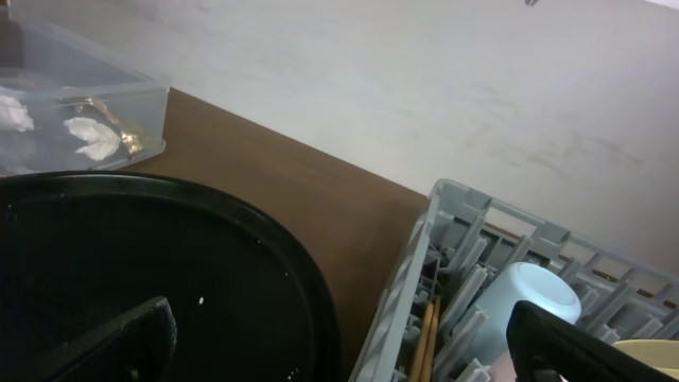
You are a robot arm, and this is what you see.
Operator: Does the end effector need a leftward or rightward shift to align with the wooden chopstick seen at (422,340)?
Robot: For the wooden chopstick seen at (422,340), it's right.
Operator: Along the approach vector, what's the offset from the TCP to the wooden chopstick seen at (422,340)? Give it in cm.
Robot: 14.7 cm.
